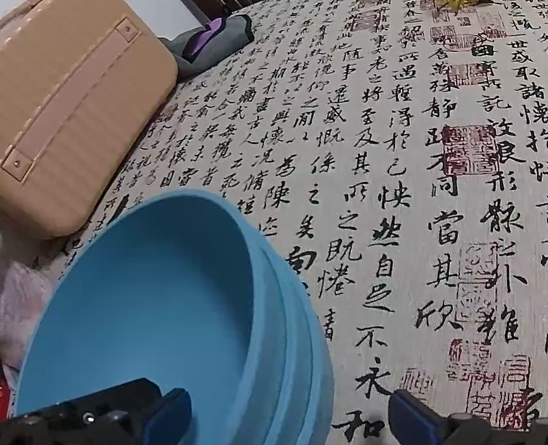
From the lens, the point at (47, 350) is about 16.1 centimetres away.
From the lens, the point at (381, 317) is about 20.7 centimetres away.
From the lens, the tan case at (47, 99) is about 38.4 centimetres away.
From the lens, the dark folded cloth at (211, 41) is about 57.5 centimetres away.
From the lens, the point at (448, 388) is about 16.5 centimetres away.
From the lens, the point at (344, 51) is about 40.2 centimetres away.
